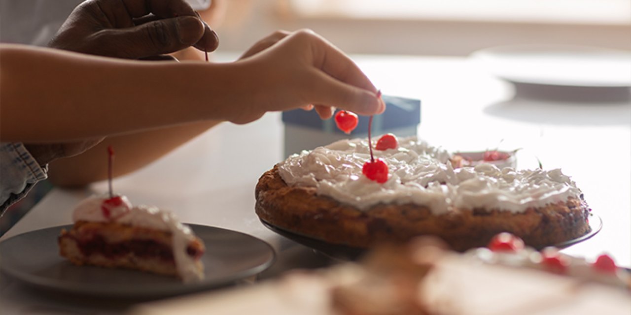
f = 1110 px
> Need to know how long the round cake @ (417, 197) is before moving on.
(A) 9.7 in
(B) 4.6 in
A
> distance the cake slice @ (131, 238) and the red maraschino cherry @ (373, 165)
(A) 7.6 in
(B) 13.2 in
A
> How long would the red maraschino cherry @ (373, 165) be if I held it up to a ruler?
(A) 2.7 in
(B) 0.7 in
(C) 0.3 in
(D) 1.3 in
A
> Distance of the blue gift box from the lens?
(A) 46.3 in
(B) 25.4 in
A
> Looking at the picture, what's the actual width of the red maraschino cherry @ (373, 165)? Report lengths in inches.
0.6 in
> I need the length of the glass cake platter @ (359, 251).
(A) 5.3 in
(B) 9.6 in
B
